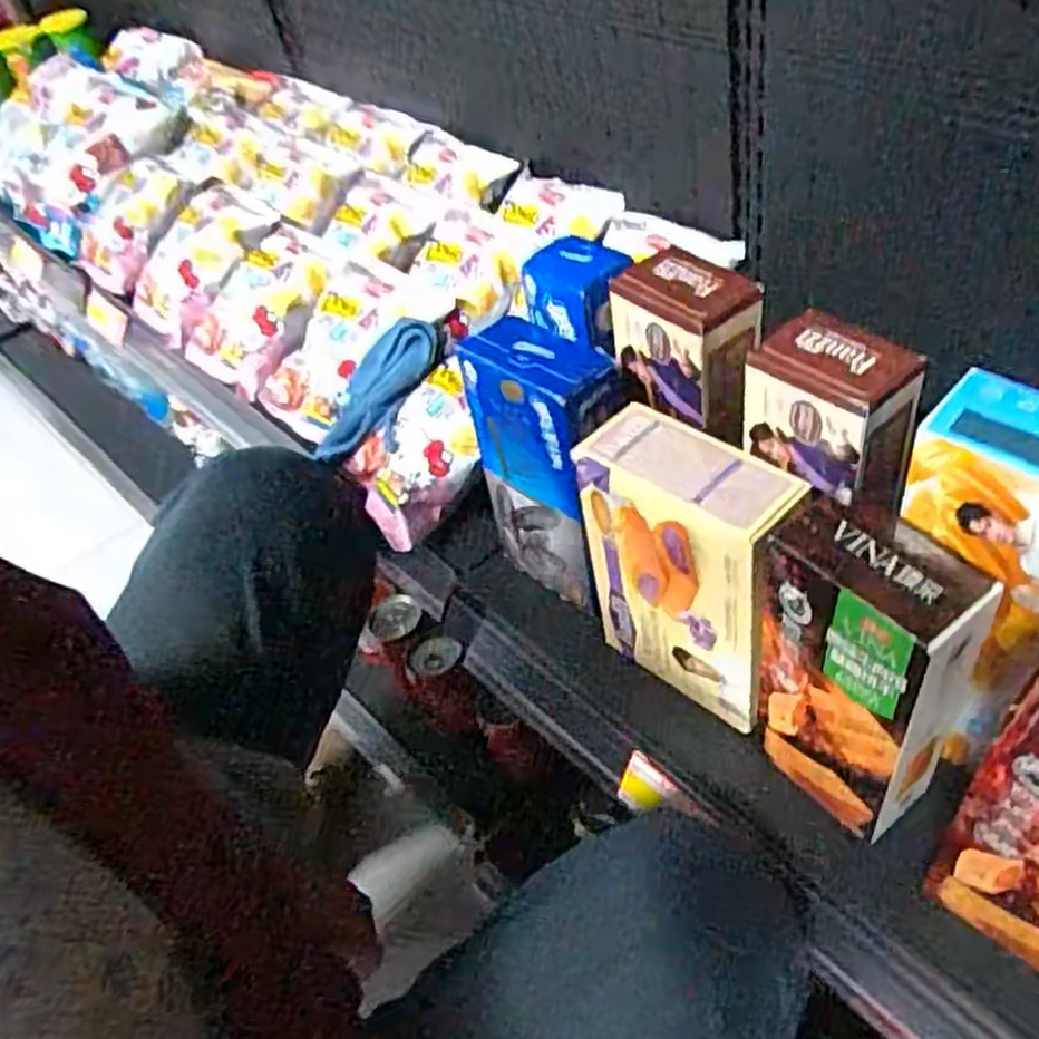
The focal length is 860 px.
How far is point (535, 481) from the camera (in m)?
0.542
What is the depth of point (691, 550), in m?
0.486
